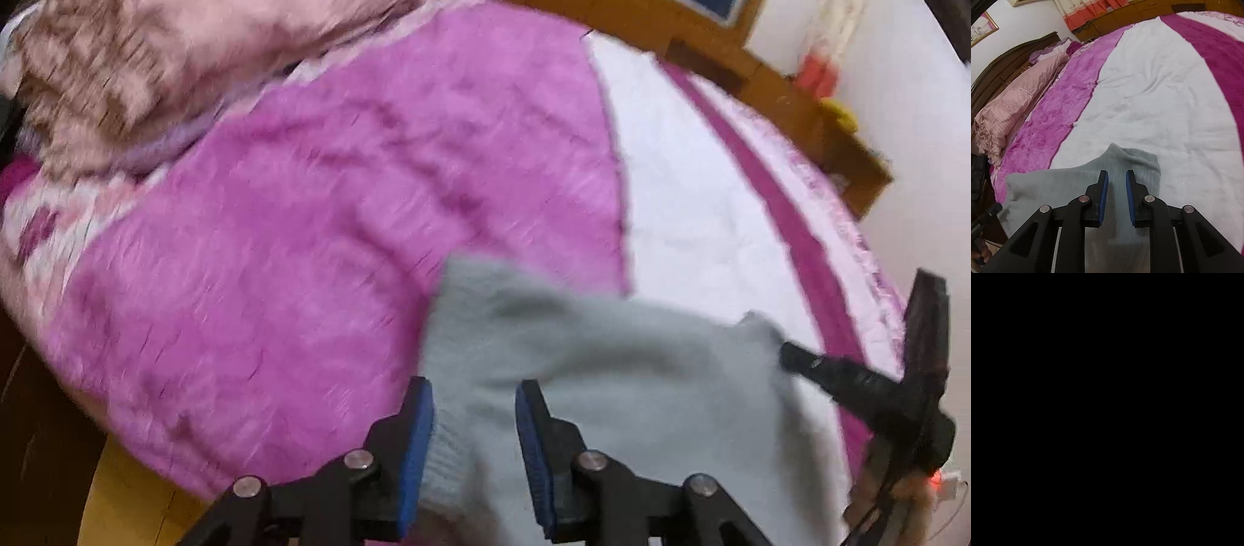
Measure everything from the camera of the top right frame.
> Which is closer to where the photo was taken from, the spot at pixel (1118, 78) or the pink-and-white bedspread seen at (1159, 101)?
the pink-and-white bedspread seen at (1159, 101)
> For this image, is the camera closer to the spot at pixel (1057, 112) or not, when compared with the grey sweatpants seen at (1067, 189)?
no
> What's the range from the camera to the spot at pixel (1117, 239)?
8.9 centimetres
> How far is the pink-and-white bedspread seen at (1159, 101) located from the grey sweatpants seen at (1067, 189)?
18.0 centimetres
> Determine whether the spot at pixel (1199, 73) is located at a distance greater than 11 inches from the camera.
no
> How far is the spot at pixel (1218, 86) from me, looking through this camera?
12.7 centimetres
